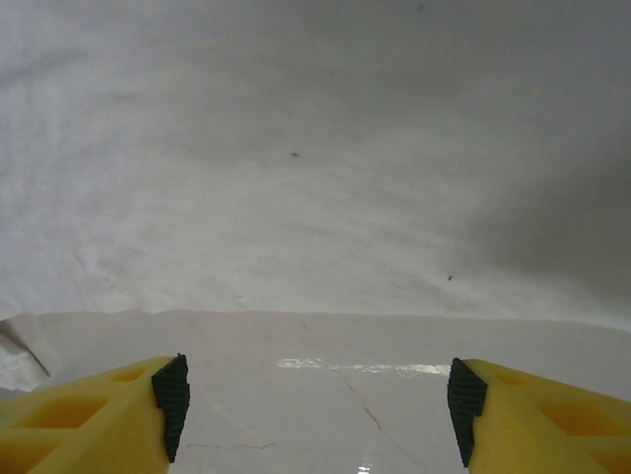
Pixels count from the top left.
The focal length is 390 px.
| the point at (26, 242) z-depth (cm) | 20.9 |
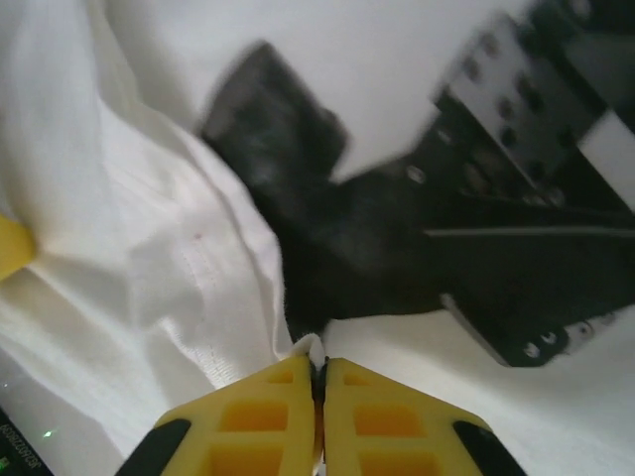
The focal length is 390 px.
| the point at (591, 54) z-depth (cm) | 6.6 |
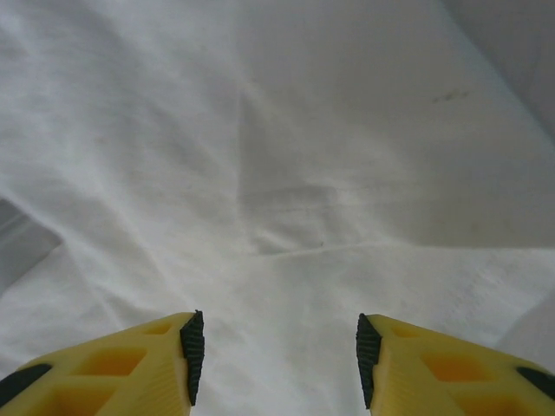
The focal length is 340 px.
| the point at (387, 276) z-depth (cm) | 12.5 |
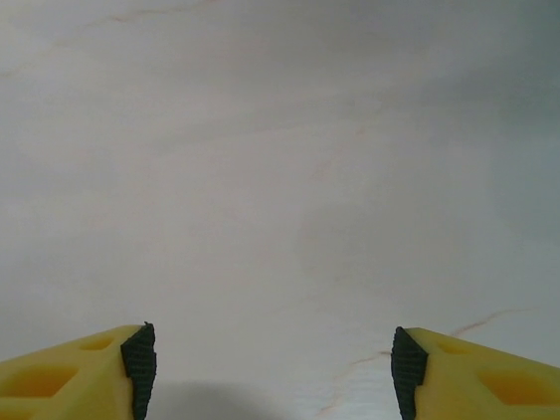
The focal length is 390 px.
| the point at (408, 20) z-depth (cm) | 14.8 |
